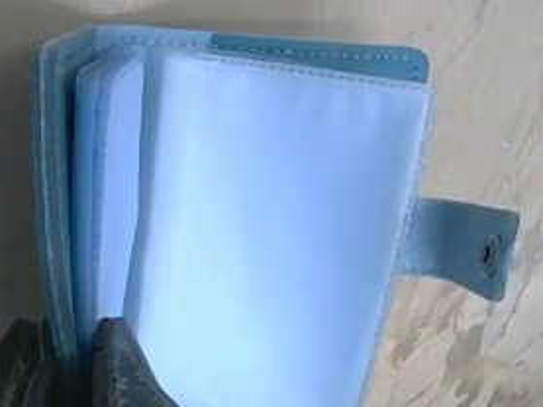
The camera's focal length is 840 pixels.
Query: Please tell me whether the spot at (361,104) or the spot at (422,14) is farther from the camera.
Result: spot at (422,14)
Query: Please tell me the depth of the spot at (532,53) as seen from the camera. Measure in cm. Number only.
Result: 31.6
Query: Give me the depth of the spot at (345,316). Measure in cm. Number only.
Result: 20.9
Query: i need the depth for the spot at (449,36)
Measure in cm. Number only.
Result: 27.7
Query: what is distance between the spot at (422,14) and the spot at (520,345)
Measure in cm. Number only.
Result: 19.3
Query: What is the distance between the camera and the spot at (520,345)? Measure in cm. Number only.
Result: 40.0
